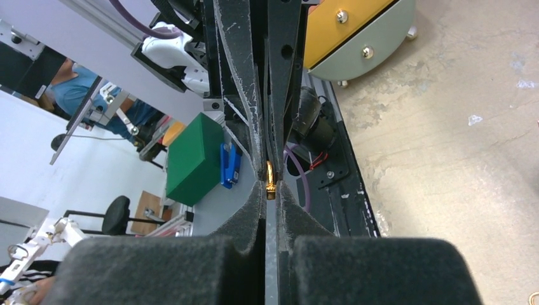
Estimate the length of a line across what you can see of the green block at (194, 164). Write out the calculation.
True span ~ 28.1 cm
Endpoints: (190, 206), (199, 114)
Span in the image = sqrt((199 - 190)**2 + (206 - 114)**2) = 92 px
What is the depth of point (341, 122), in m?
0.56
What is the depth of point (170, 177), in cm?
81.1
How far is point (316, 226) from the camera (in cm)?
8.3
